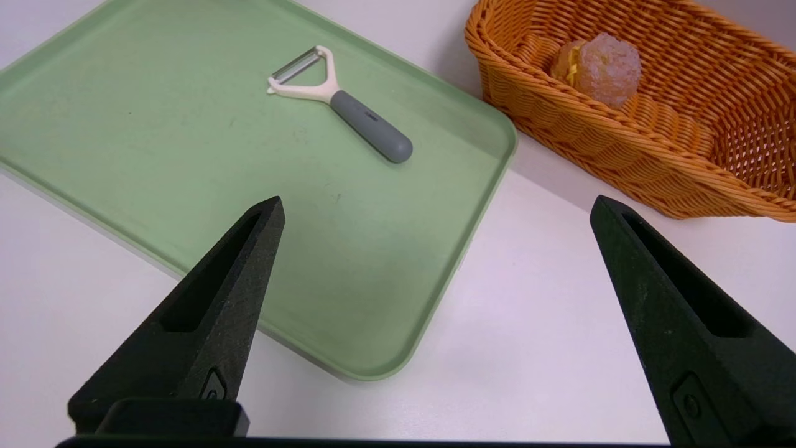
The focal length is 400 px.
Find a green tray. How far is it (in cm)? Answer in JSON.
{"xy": [125, 156], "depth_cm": 31.0}
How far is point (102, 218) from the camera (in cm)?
28.8
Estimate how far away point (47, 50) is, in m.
0.329
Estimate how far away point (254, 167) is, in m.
0.323
